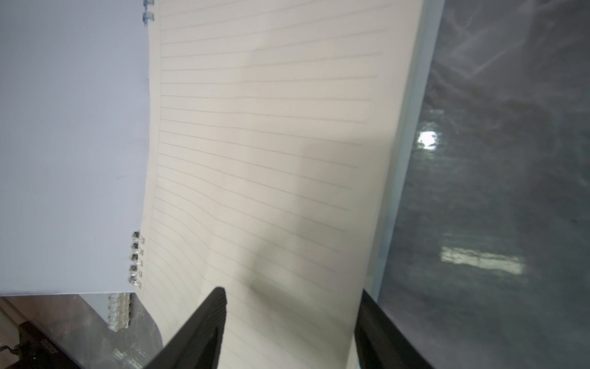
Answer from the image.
[INFO] distance camera to the spot at pixel column 184, row 198: 16 cm
[INFO] depth to the spot at pixel column 123, row 345: 22 cm
[INFO] the spot at pixel column 59, row 109 camera distance: 16 cm
[INFO] the spot at pixel column 178, row 127 range from camera: 15 cm
